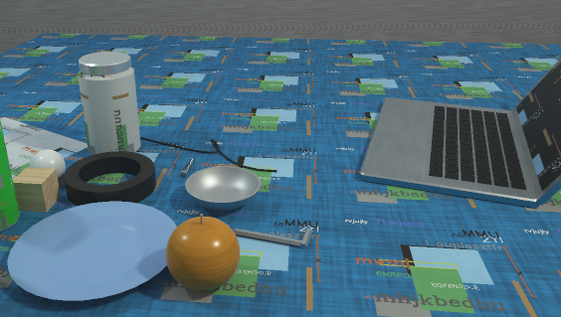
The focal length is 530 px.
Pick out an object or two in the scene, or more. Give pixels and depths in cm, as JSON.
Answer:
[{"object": "bowl", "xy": [223, 187], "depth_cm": 65.5}, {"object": "plate", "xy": [92, 250], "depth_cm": 53.1}]

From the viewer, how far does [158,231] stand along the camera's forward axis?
55.5 centimetres

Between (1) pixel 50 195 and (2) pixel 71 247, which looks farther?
(1) pixel 50 195

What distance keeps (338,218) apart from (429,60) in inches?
28.54

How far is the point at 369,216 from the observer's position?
61.6cm

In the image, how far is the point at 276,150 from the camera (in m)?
0.766

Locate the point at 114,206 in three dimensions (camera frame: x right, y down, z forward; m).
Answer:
(-0.188, 0.054, 0.592)

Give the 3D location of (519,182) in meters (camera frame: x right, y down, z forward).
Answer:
(0.292, 0.029, 0.675)

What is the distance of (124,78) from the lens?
0.683 meters

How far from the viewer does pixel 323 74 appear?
110.7 cm

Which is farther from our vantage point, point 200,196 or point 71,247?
point 200,196

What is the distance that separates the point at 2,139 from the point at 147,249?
0.630ft

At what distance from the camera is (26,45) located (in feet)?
4.220

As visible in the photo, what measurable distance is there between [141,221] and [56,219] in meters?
0.093

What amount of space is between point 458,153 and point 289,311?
15.24 inches

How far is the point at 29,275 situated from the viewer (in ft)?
1.577

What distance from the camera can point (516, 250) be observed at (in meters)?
0.566
